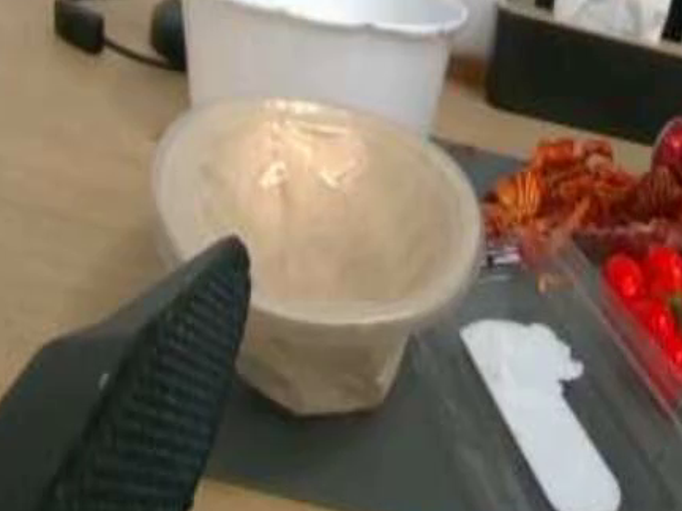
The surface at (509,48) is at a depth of 72.8 cm.
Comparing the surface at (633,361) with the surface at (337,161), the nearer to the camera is the surface at (633,361).
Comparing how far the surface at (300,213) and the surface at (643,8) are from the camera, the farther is the surface at (643,8).
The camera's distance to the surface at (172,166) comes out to 34.9 cm.
